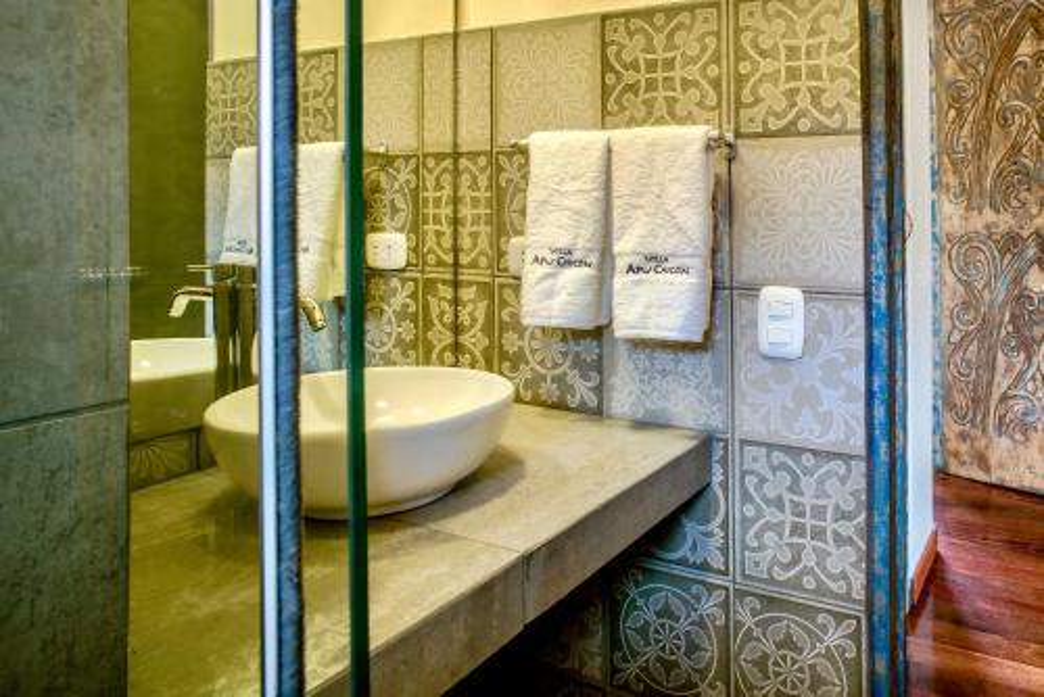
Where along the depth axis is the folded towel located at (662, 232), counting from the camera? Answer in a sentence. Its depth is about 1.72 m.
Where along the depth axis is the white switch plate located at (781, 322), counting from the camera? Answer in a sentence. Its depth is about 1.72 m.
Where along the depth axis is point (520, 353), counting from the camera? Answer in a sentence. Its depth is about 1.96 m.
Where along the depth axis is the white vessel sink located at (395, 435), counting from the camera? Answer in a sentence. Its depth is about 1.33 m.
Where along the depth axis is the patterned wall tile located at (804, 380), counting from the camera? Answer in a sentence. Its depth is about 1.73 m.
